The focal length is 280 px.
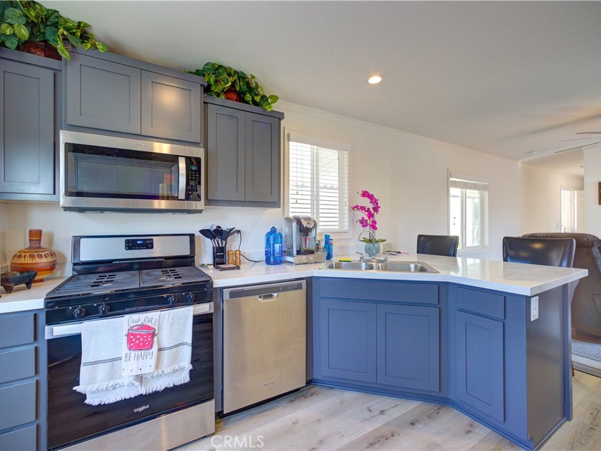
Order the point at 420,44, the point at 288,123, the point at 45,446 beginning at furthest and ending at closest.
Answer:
1. the point at 288,123
2. the point at 420,44
3. the point at 45,446

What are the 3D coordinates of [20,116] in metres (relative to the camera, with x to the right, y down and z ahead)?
(-1.58, -0.62, 1.50)

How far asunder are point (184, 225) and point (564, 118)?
445 cm

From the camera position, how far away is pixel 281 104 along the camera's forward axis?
9.03 feet

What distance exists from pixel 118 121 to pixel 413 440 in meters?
2.66

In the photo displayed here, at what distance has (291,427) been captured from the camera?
1.74 metres

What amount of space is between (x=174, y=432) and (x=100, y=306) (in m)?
0.84

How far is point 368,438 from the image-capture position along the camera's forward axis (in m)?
1.66

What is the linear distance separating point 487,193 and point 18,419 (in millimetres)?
6197

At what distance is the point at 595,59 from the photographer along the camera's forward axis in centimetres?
215

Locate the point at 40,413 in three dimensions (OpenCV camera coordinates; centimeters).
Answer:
(-123, 89, 127)

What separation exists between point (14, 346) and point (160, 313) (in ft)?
1.97

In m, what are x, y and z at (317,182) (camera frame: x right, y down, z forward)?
(0.17, -0.46, 2.99)

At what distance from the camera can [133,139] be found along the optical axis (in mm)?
1748

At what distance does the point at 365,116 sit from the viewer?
10.5 ft

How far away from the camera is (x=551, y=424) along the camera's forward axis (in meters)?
1.71

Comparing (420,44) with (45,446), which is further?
(420,44)

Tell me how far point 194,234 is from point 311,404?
156cm

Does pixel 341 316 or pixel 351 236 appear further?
pixel 351 236

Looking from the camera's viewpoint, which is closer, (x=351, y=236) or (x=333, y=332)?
(x=333, y=332)

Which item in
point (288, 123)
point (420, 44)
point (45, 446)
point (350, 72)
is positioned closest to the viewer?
point (45, 446)

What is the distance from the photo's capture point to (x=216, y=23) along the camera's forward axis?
1.68 meters

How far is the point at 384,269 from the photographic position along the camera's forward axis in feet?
7.10
